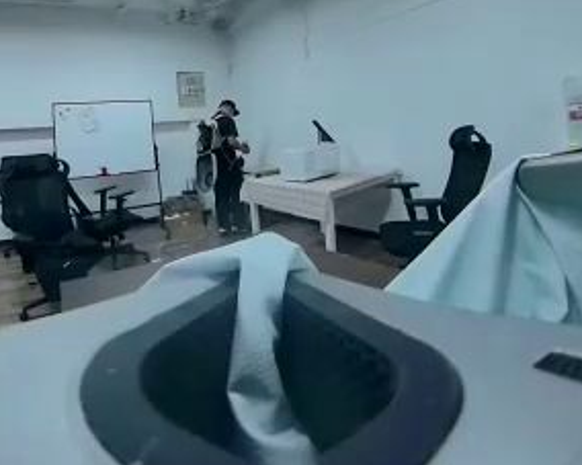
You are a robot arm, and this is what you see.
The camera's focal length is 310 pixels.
Q1. Is it point (171, 166) or point (417, 46) that's closer to the camera?
A1. Point (417, 46).

Q2. Is it point (537, 140) or point (150, 179) that's closer to the camera?
A2. Point (537, 140).

Q3. Is it point (322, 21) or point (394, 46) that's closer to the camera?
A3. Point (394, 46).

Q4. How far do you reckon point (394, 46) is from point (150, 179)?
A4. 326 cm.

Q5. How far does point (85, 123) lie from the point of view of this shot?
A5. 297 cm.

